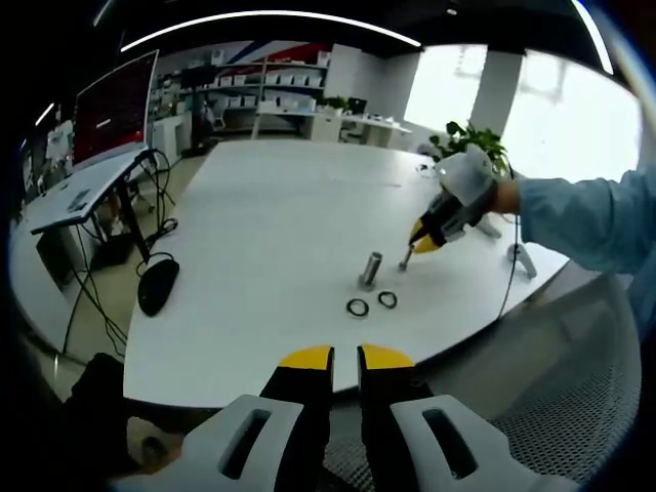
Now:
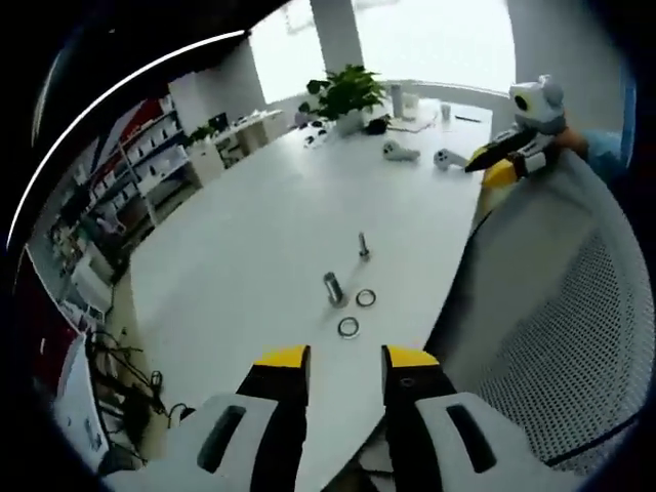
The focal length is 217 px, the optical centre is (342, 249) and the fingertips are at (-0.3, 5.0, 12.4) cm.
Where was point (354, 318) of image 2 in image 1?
[367, 305]
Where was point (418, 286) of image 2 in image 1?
[434, 322]
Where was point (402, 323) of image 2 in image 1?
[406, 336]
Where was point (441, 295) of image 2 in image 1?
[447, 342]
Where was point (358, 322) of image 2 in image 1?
[368, 310]
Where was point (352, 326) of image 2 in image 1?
[361, 309]
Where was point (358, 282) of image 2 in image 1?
[388, 281]
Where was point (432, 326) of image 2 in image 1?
[429, 355]
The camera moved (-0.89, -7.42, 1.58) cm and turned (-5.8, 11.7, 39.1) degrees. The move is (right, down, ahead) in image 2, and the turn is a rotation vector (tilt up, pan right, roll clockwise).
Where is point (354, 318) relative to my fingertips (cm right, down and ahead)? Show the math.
Match in image 1: (367, 305)
Lens distortion: small
Corrected for the turn = (367, 305) rotated by (5.8, -11.7, -39.1) degrees = (347, 270)
Disparity in y = 270 − 318 = -48 px
Pixels from centre = 270 − 249 = 21 px
Depth = (focal length × move down − pixels from centre × move ahead) ÷ disparity = (217 × (-7.42) − 21 × 1.58) ÷ (-48) = (-1610.14 − 33.18) ÷ (-48) = -1643.32 ÷ (-48) = 34.2 cm
Right of the camera ≈ 1.9 cm
Down from the camera ≈ 11.2 cm
Offset = (right, down, depth) − fingertips = (1.9, 11.2, 34.2) − (-0.3, 5.0, 12.4) = (2.2, 6.2, 21.8) cm
Would closing now pinch that exact spot? no
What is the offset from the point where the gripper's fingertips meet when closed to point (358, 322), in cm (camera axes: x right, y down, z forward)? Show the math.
Match in image 1: (368, 310)
Lens distortion: small
Corrected for the turn = (368, 310) rotated by (5.8, -11.7, -39.1) degrees = (351, 273)
Disparity in y = 273 − 322 = -49 px
Pixels from centre = 273 − 249 = 24 px
Depth = (focal length × move down − pixels from centre × move ahead) ÷ disparity = (217 × (-7.42) − 24 × 1.58) ÷ (-49) = (-1610.14 − 37.92) ÷ (-49) = -1648.06 ÷ (-49) = 33.6 cm
Right of the camera ≈ 2.5 cm
Down from the camera ≈ 11.7 cm
Offset = (right, down, depth) − fingertips = (2.5, 11.7, 33.6) − (-0.3, 5.0, 12.4) = (2.8, 6.7, 21.2) cm
Would closing now pinch that exact spot? no
